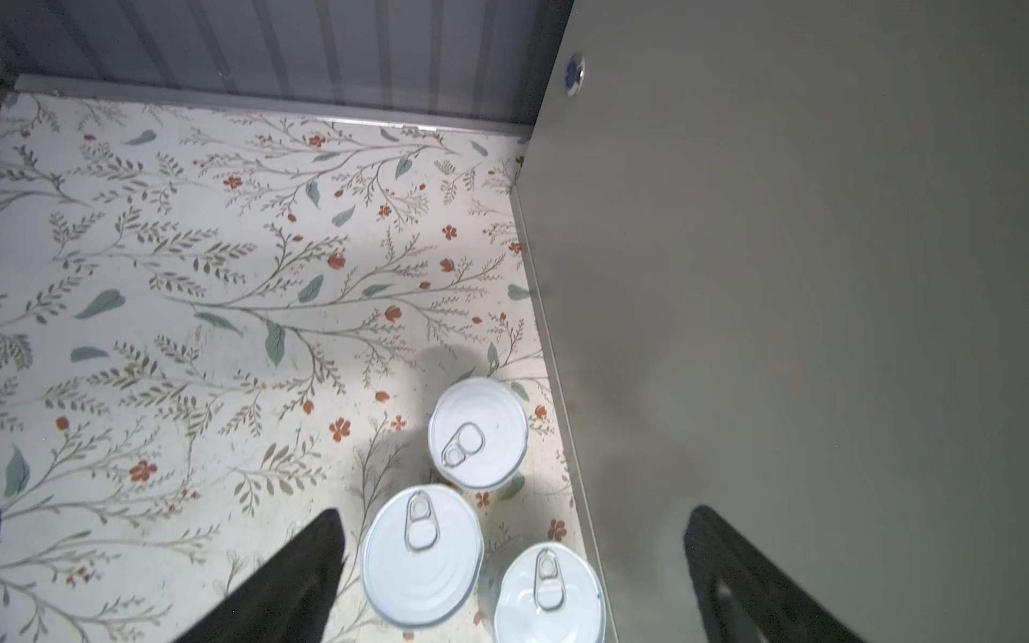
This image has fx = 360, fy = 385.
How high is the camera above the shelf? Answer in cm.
Approximately 33.0 centimeters.
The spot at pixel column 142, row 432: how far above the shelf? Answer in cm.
Approximately 0.0 centimeters.
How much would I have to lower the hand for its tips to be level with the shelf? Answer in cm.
Approximately 22.6 centimeters.
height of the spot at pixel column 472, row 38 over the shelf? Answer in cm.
Approximately 7.7 centimeters.
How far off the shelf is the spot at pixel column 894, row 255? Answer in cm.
Approximately 27.0 centimeters.
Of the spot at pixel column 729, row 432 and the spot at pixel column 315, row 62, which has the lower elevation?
The spot at pixel column 315, row 62.
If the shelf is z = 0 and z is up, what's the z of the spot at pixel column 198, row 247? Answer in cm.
Approximately 0.0 centimeters.
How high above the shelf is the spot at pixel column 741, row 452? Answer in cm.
Approximately 18.7 centimeters.
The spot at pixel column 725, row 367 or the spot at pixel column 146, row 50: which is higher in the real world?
The spot at pixel column 725, row 367.
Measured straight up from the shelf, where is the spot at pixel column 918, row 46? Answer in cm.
Approximately 29.9 centimeters.
